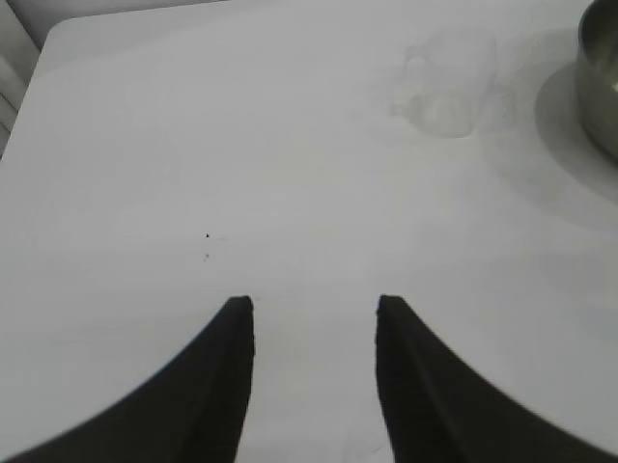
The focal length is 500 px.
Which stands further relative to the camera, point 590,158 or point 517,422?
point 590,158

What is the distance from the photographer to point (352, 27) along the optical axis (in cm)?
57.8

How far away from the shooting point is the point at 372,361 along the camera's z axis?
0.357 meters

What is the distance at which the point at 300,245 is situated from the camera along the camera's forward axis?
41.4 centimetres

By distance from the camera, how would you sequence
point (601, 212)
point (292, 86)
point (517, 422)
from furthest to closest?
point (292, 86) → point (601, 212) → point (517, 422)

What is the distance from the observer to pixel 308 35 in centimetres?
57.6

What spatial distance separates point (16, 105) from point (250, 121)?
29.7 cm

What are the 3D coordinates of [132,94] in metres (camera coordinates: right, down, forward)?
(-0.198, -0.134, 0.544)

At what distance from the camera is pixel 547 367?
0.348 m

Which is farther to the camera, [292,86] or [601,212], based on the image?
[292,86]

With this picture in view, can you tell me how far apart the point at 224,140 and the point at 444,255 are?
0.238m

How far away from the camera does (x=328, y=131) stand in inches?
19.20

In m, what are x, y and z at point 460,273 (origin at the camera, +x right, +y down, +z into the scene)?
(0.113, 0.044, 0.392)

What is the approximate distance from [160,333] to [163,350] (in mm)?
14

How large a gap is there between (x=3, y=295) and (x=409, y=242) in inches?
13.09

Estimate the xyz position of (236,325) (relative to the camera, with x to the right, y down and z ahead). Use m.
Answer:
(-0.016, 0.022, 0.102)

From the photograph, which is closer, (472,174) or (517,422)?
(517,422)

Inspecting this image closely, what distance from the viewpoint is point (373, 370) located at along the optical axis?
35.3 cm

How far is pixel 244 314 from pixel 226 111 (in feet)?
1.428

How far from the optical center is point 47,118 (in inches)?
20.93

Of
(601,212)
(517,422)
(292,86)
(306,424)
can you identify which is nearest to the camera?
(517,422)

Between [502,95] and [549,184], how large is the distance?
115mm

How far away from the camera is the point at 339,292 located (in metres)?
0.388
